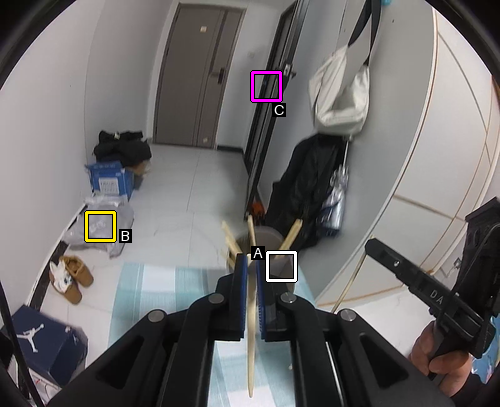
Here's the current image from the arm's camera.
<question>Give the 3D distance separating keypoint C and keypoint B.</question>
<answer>203.2 cm</answer>
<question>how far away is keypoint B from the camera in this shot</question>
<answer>76.8 cm</answer>
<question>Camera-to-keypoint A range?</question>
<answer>31.0 cm</answer>
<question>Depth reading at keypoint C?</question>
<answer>180.4 cm</answer>
